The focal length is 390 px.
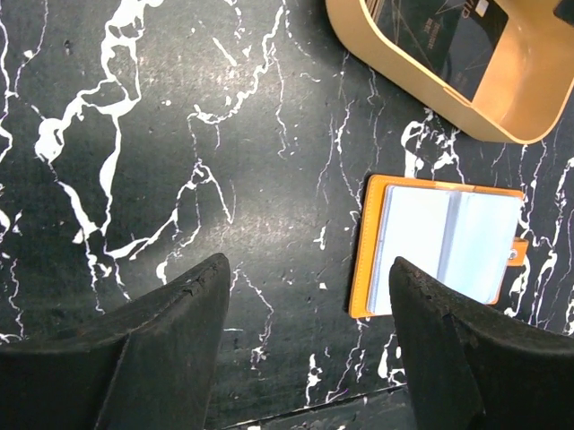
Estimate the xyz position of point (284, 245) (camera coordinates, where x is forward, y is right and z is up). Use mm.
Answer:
(251, -1, -19)

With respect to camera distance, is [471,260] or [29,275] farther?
[471,260]

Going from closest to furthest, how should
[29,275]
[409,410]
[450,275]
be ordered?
[29,275], [450,275], [409,410]

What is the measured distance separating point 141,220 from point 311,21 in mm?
150

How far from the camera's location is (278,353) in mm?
267

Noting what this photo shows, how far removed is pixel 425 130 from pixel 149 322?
24.4 centimetres

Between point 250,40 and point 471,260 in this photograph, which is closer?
point 250,40

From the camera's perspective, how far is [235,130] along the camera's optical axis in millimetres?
224

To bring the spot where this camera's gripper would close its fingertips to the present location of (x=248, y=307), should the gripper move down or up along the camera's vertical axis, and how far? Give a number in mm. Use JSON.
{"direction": "down", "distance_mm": 40}

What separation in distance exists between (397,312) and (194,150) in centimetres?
14.2

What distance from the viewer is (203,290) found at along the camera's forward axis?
4.55 inches

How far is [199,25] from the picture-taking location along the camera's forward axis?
8.09 inches

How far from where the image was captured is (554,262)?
0.368 meters

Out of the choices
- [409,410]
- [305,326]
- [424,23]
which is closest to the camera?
[424,23]

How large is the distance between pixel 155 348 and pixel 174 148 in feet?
0.490

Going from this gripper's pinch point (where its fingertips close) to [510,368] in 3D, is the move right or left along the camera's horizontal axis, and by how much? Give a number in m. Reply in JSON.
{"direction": "right", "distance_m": 0.026}

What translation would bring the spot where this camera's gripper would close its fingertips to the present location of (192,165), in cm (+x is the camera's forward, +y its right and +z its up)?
(7.0, -6.0, 4.7)

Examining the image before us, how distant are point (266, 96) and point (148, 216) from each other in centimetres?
9.5

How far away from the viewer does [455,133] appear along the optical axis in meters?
0.285

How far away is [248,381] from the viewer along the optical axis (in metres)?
0.263

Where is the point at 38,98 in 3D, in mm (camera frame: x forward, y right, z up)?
(187, -115, 54)

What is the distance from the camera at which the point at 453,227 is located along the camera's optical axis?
0.287 m

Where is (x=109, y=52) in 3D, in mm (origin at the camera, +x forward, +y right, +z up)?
(194, -86, 79)

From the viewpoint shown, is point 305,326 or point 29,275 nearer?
point 29,275

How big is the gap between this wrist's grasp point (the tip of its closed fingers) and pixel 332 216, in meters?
0.114

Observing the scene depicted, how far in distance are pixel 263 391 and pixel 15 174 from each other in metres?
0.197

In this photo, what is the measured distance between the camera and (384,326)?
29.9 centimetres
